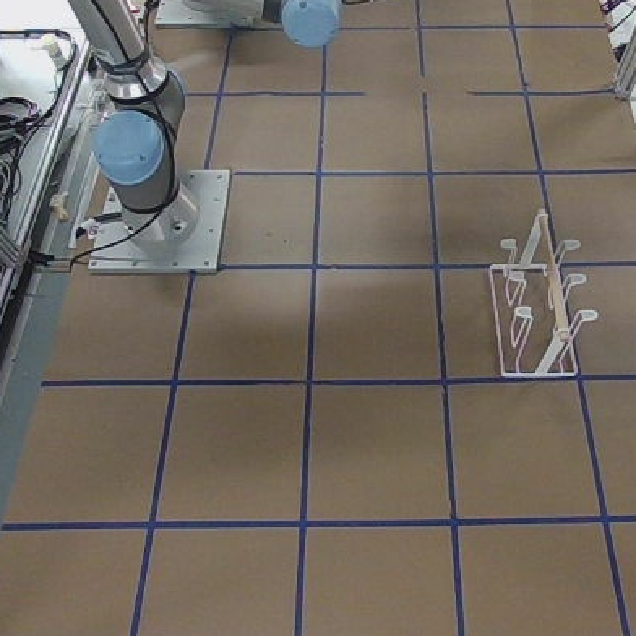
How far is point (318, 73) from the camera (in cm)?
145.0
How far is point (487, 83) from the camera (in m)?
1.439
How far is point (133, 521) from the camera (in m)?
0.948
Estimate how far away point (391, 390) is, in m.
1.054
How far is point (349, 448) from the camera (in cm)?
100.4
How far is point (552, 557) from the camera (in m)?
0.918
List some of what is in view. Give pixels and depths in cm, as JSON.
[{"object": "white wire cup rack", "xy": [536, 326], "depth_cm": 111.0}]
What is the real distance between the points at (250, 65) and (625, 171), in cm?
91.1
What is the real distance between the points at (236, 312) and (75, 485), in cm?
39.1
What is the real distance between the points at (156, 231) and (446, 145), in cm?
64.8
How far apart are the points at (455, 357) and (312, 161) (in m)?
0.545
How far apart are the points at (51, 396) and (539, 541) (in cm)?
85.7
